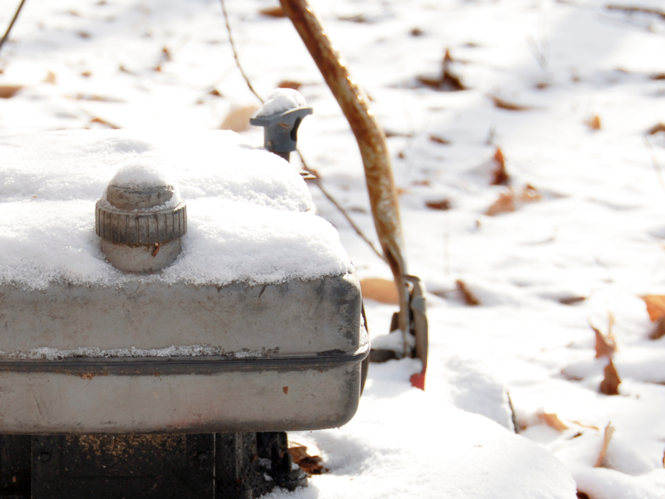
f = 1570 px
Question: need width of the fuel tank cap seen at [140, 219]
Answer: 0.043m.

Question: distance from camera to the mower engine?
Answer: 0.753m.

